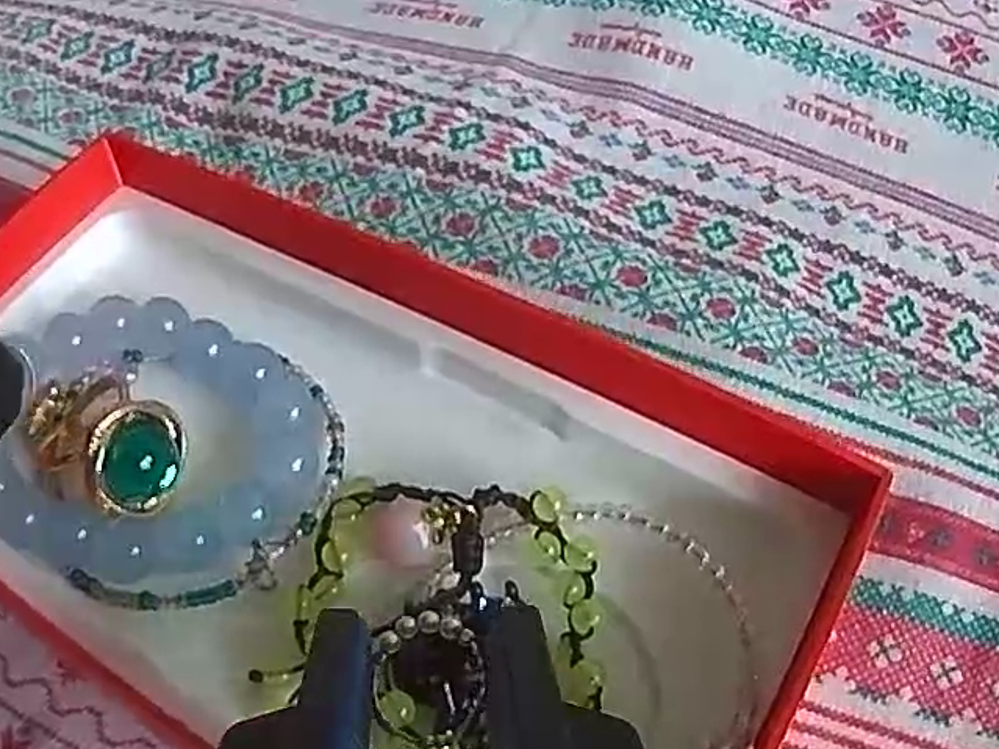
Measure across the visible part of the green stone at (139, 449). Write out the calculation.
True size ~ 1.8 cm
Endpoints: (139, 412), (139, 513)
Size in pixels = 513 - 412 = 101 px
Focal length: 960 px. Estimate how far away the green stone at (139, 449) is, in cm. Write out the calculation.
Distance from the camera = focal length * true size / size in pixels = 960 * 1.8 / 101 = 17.1 cm
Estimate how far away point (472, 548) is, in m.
0.15
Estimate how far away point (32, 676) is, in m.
0.19
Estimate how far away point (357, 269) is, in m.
0.19
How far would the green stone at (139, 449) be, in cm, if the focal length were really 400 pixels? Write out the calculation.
Distance from the camera = focal length * true size / size in pixels = 400 * 1.8 / 101 = 7.1 cm
